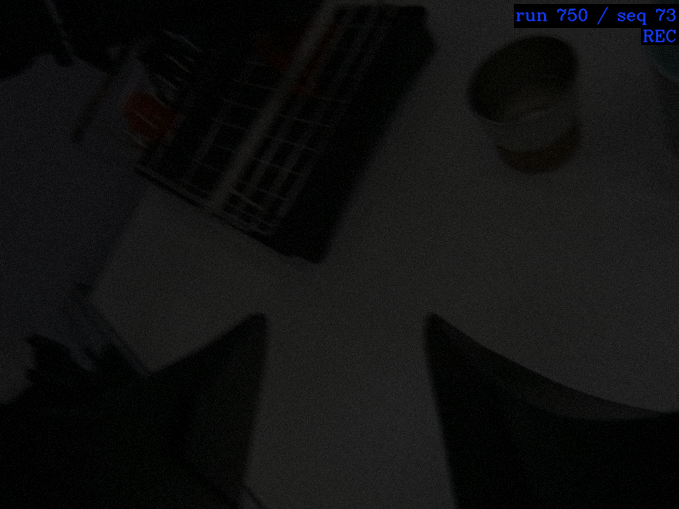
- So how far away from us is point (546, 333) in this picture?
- ~12.2 in
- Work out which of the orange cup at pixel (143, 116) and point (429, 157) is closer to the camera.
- Point (429, 157)
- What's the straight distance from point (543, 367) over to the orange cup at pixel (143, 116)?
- ~22.9 in
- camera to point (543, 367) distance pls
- ~11.9 in
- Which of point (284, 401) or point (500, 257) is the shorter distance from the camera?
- Point (500, 257)
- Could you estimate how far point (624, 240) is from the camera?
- ~11.8 in
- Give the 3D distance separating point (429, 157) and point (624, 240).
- ~7.4 in
